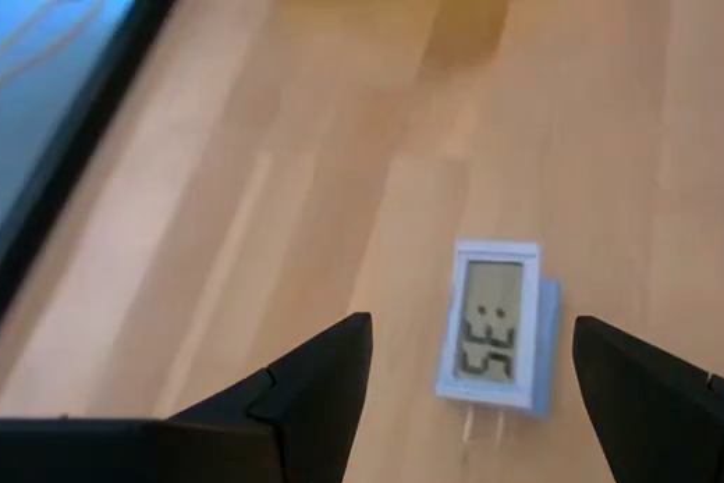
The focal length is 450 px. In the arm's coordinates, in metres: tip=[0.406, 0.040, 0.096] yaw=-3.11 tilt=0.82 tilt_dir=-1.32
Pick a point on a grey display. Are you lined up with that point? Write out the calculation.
Grey display: at (494, 334)
Spot straight below the gripper: (496, 377)
Error right in the image ≈ 0.001 m
Error up in the image ≈ 0.016 m
Image right, in the arm's axes = (cos(yaw), sin(yaw)) = (cos(-3.11), sin(-3.11)) = (-1.000, -0.032)
Image up, in the arm's axes = (-sin(yaw), cos(yaw)) = (0.032, -1.000)
Move = error right × image right + error up × image up = 0.001 × (-1.000, -0.032) + 0.016 × (0.032, -1.000) = (0.000, -0.016) m
Target = tip + move = (0.406, 0.040) + (0.000, -0.016) = (0.406, 0.024) m
Distance to move = √(0.000² + (-0.016)²) = 0.016 m
Lined up (within 0.02 m)? 0.016 < 0.02, so yes
